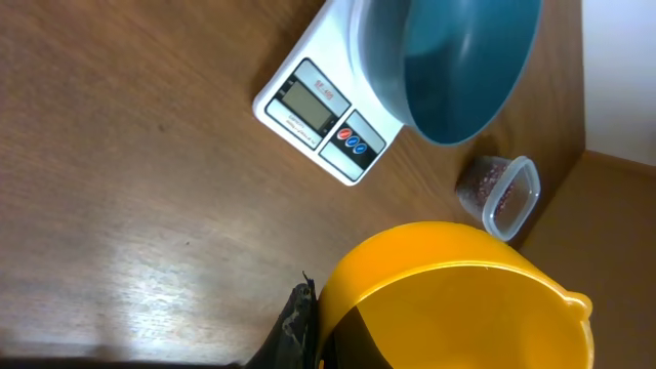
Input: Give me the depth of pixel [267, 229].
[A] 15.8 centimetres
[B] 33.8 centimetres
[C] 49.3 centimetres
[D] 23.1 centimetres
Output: B
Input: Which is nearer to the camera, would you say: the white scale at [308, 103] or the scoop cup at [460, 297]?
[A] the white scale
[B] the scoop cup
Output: B
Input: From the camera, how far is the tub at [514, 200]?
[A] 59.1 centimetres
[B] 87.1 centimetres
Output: A
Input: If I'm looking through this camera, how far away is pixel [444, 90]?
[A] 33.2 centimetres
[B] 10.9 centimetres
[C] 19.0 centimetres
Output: A
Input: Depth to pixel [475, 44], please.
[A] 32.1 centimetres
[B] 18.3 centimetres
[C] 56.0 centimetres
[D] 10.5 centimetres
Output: A
